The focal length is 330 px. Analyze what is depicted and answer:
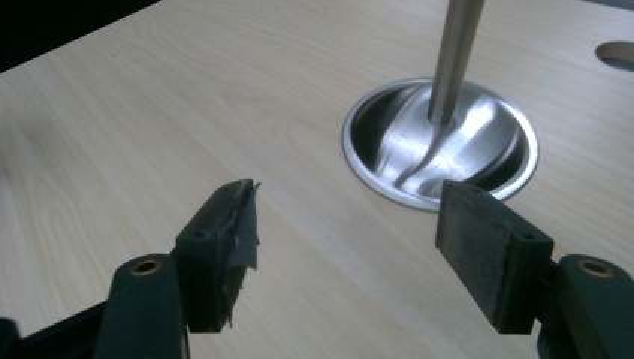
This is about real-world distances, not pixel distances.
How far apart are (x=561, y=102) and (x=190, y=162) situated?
12.35 inches

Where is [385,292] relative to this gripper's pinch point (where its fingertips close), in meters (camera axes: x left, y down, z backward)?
(-0.032, 0.061, -0.081)

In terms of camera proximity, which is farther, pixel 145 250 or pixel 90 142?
pixel 90 142

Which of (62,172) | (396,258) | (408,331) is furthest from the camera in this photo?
(62,172)

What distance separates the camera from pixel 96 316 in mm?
61

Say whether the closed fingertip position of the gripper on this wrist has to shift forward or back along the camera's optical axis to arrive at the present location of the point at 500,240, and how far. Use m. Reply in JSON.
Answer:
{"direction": "back", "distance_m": 0.039}

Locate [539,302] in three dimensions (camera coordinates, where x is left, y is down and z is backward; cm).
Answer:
(-4.8, 2.7, -6.9)

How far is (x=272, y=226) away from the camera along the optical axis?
0.748 feet

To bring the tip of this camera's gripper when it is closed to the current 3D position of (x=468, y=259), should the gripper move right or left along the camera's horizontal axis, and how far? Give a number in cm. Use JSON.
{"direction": "right", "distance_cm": 3.1}

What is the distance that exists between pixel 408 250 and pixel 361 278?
3.6 centimetres

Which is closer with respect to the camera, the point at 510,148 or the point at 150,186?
the point at 510,148

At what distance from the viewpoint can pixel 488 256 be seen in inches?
3.04

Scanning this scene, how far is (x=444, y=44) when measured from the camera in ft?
0.64

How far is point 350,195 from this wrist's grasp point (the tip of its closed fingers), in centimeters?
12.5

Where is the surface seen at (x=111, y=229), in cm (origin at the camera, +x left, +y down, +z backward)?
(15.4, 3.8, -24.2)

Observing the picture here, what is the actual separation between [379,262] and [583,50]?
0.962 feet

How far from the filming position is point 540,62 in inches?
11.86

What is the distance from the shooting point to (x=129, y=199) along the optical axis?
10.11 inches

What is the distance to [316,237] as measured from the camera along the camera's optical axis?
22.0 cm

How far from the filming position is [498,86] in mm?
289

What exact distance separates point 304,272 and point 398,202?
0.08 meters

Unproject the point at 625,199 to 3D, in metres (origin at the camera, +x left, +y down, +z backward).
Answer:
(-0.202, 0.013, -0.211)

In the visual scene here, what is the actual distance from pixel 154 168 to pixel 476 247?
0.861ft

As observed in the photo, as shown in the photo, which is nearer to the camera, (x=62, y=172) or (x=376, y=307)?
(x=376, y=307)

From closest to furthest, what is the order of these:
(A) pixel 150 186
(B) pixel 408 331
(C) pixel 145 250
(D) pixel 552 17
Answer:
1. (B) pixel 408 331
2. (C) pixel 145 250
3. (A) pixel 150 186
4. (D) pixel 552 17

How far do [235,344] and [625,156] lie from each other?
0.29 m

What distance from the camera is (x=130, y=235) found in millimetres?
237
